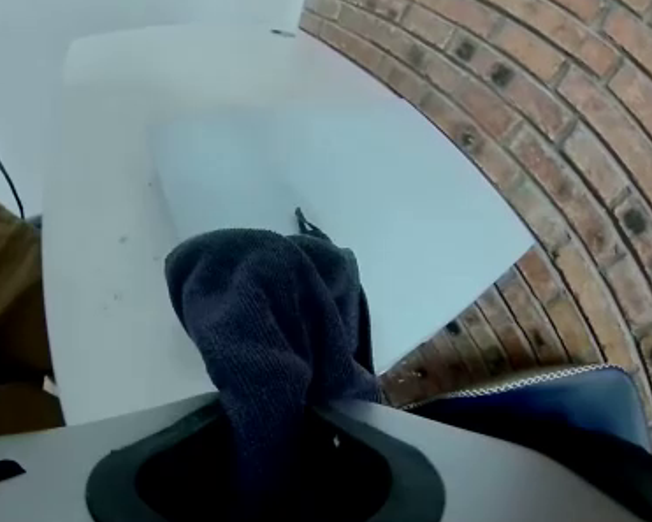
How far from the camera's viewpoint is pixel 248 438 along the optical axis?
7.7cm

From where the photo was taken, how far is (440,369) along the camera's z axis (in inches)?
25.94

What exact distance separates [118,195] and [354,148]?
283 millimetres

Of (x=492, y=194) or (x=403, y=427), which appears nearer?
(x=403, y=427)

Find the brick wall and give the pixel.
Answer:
(575, 43)

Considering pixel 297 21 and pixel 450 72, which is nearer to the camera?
pixel 450 72

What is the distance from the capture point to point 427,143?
43.2 centimetres

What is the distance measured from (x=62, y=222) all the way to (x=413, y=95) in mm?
610

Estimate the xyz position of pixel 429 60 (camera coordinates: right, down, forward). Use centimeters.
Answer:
(21.2, -37.5, 44.0)

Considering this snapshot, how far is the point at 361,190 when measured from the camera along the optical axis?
295 mm

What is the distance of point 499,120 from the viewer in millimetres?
394

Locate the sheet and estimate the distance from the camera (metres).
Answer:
[399,194], 0.319 metres

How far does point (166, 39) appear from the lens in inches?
15.87

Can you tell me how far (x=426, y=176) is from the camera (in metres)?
0.37

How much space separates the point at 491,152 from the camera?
42.6 cm

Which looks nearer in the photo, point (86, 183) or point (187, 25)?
point (86, 183)

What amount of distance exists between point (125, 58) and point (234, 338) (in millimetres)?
558

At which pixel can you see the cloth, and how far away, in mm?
(268, 326), 92 mm

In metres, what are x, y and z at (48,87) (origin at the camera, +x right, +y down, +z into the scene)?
(-0.715, -0.492, 0.399)

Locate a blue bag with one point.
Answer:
(540, 405)

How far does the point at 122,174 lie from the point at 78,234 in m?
0.08
